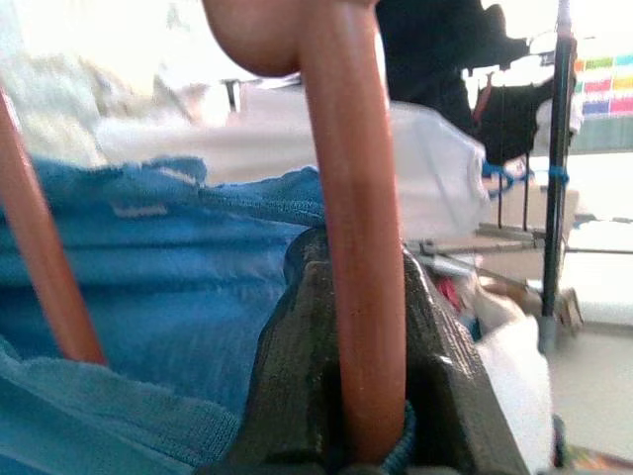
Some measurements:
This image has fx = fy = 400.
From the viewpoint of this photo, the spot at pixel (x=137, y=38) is 0.926 m away.
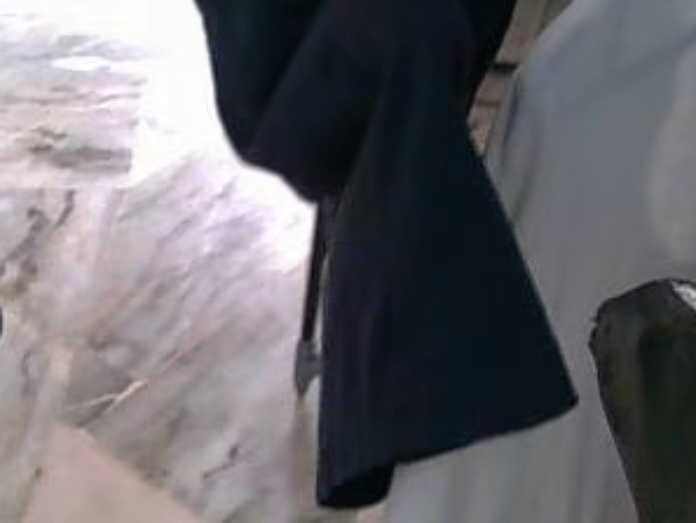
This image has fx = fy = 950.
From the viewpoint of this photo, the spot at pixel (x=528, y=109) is 0.395 m away.
